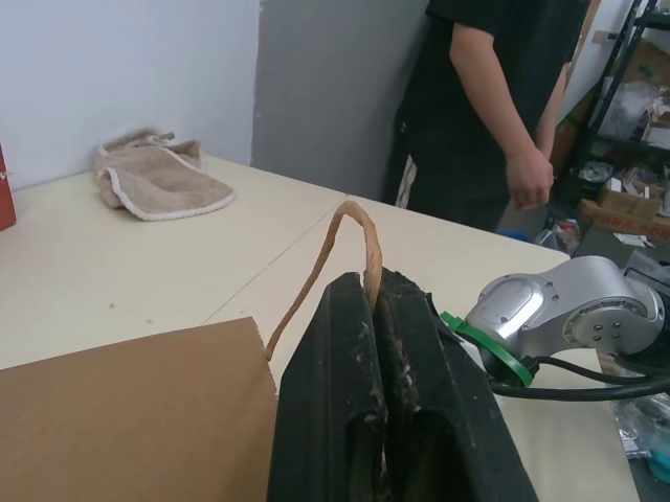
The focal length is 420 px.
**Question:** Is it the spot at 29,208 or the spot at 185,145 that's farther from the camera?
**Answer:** the spot at 185,145

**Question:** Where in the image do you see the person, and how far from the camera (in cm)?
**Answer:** 492,105, 81 cm

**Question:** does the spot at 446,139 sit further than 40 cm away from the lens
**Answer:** yes

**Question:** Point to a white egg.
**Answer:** no white egg in view

